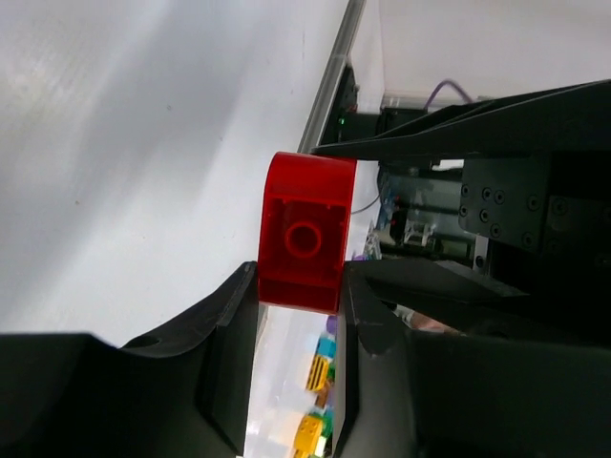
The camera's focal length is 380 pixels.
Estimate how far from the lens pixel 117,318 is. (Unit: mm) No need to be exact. 218
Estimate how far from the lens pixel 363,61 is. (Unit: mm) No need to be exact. 623
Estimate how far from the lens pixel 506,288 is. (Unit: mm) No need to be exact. 149
